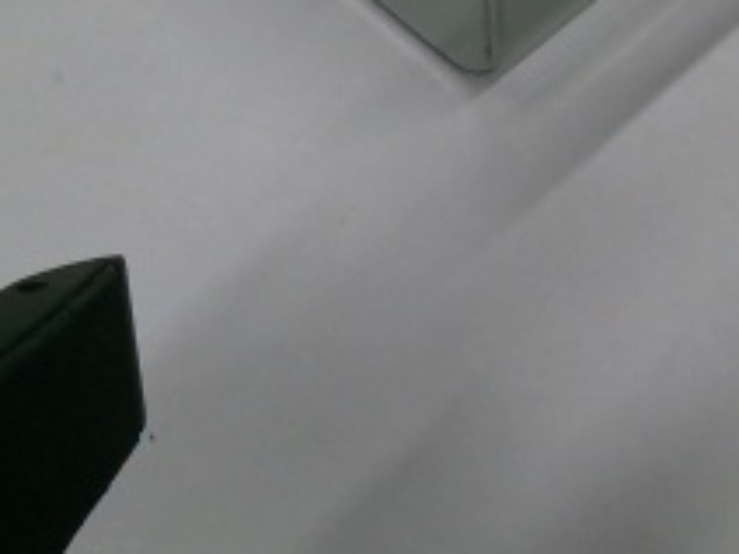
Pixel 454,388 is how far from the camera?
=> It's about 0.137 metres away.
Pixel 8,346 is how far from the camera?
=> It's about 0.073 metres away.
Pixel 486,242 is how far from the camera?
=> It's about 0.147 metres away.
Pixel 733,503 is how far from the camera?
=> It's about 0.121 metres away.
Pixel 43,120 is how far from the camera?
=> It's about 0.178 metres away.
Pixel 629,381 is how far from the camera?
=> It's about 0.132 metres away.
